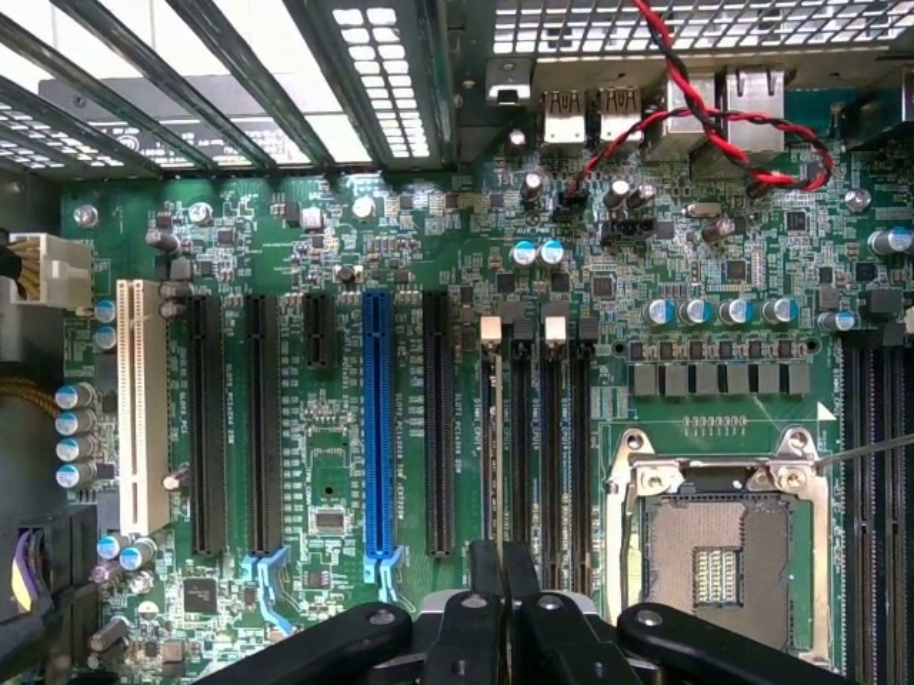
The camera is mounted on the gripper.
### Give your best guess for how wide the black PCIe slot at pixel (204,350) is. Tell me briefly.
Probably around 11 mm.

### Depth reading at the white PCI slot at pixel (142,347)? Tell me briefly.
186 mm or so.

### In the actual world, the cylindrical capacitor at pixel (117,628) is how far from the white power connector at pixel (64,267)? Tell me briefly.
Approximately 127 mm.

